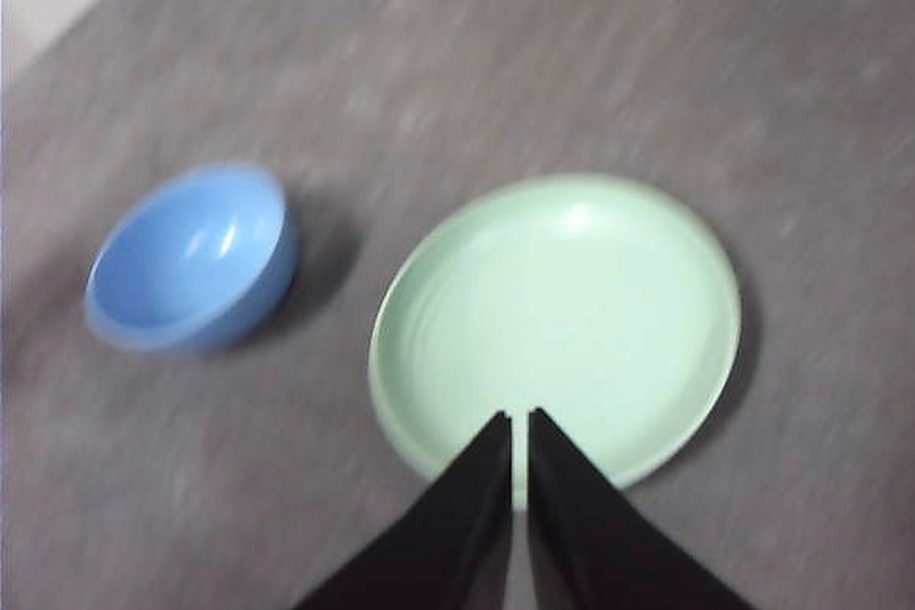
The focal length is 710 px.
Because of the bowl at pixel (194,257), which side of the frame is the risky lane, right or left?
left
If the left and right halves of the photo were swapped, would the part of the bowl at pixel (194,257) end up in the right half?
yes
